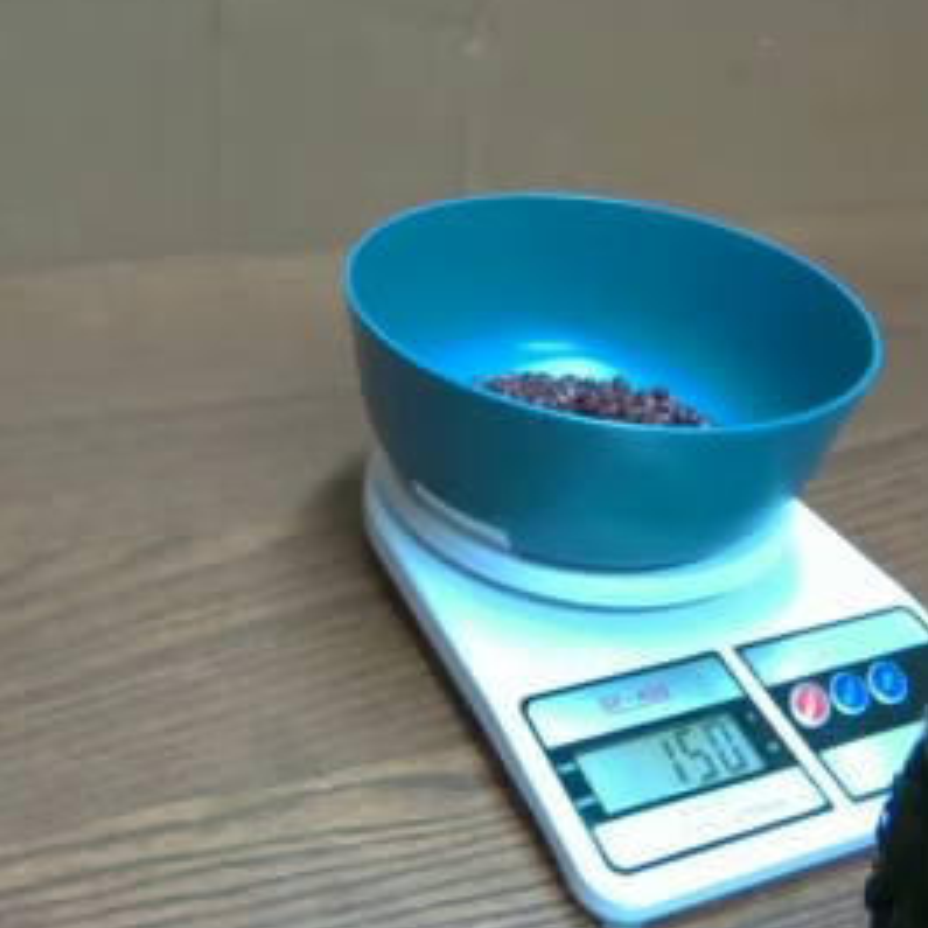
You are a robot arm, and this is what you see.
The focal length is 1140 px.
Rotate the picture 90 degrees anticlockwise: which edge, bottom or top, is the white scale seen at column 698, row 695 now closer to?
top
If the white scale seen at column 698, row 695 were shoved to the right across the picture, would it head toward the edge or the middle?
the edge
